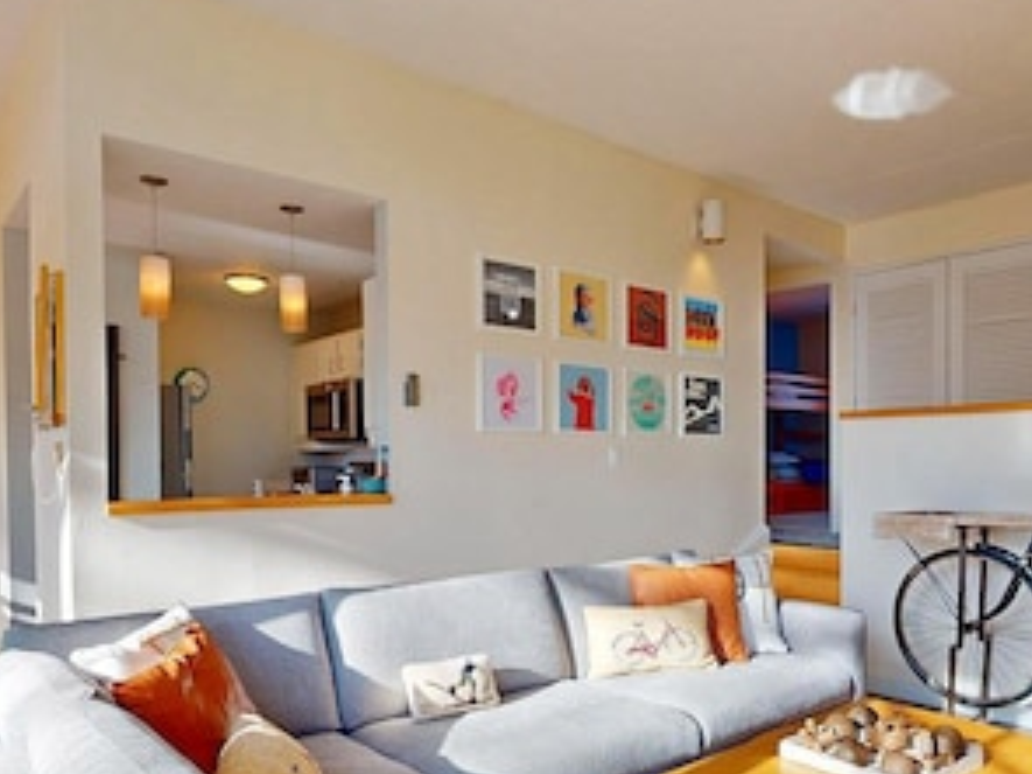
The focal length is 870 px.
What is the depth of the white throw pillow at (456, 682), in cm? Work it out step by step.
Opposite edges: (404, 693), (497, 679)
Physical size ≈ 29.0 cm
Size in pixels = √((497 − 404)² + (693 − 679)²) = 94 px
Depth = focal length × physical size / size in pixels = 870 × 29.0 / 94 = 268.4 cm
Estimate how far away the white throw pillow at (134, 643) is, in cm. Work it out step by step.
Opposite edges: (80, 672), (196, 620)
Physical size ≈ 29.2 cm
Size in pixels = √((196 − 80)² + (672 − 620)²) = 127 px
Depth = focal length × physical size / size in pixels = 870 × 29.2 / 127 = 200.0 cm
